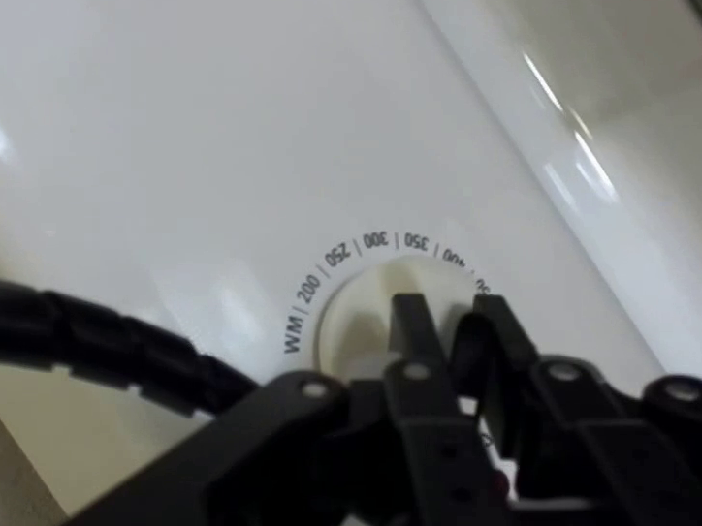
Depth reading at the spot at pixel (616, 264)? 34 cm
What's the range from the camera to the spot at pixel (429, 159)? 21 cm
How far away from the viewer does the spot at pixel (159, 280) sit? 17 cm
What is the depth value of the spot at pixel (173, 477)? 10 cm
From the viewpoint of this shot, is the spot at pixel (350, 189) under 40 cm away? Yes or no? Yes
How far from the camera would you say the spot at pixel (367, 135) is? 21 cm
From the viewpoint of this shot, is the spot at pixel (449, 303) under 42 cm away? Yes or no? Yes
